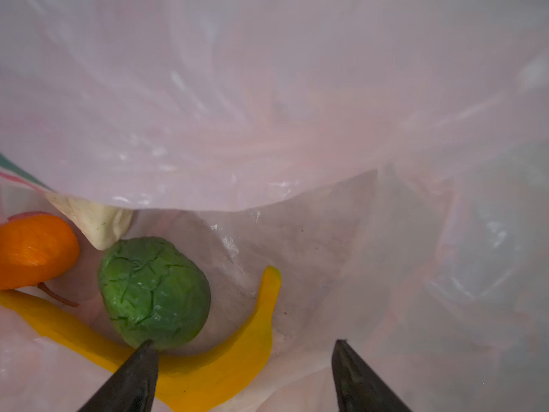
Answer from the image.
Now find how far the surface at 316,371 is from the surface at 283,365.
2.4 cm
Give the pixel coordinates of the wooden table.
I'd need a view that shows the wooden table, and this one doesn't.
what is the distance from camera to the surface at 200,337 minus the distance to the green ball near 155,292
4.1 cm
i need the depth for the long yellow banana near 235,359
14.1 cm
